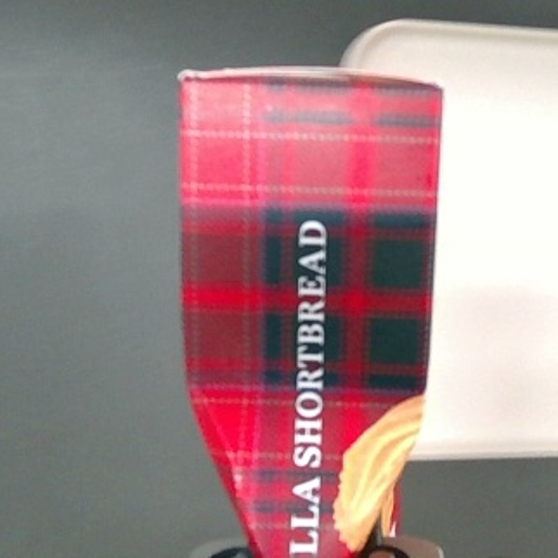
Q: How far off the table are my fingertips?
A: Approximately 10.1 in.
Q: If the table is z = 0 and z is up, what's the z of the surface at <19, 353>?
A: Approximately 0.0 in.
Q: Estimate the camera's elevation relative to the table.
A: Approximately 16.1 in.
